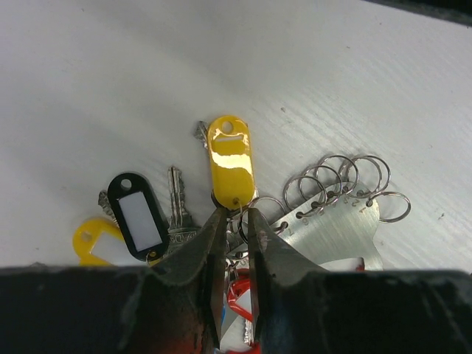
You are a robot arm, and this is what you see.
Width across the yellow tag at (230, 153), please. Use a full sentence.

A gripper closing on the yellow tag at (230, 153) needs an opening of about 0.021 m.

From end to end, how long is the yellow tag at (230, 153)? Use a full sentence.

The actual length of the yellow tag at (230, 153) is close to 0.049 m.

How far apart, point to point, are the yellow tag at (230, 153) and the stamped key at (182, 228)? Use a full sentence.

The distance separating the yellow tag at (230, 153) and the stamped key at (182, 228) is roughly 0.049 m.

